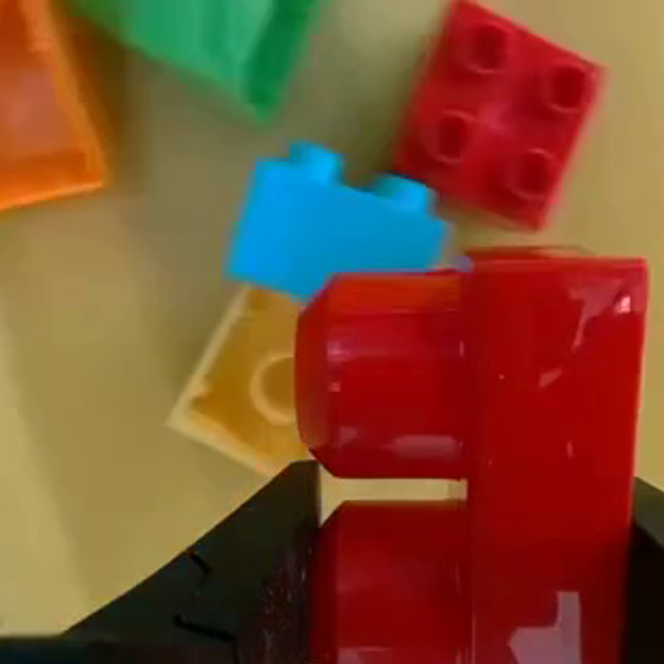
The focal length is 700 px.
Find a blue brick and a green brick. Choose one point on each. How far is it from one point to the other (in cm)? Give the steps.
Blue brick: at (322, 230), depth ~ 11.2 cm
Green brick: at (233, 41), depth ~ 10.4 cm
Difference across the image ~ 3.0 cm
Depth difference = 11.2 - 10.4 = 0.8 cm
Distance = sqrt(difference across the image**2 + depth difference**2) = sqrt(3.0**2 + 0.8**2) = 3.1 cm
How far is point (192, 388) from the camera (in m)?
0.126
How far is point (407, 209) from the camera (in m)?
0.113
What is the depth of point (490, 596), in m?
0.080
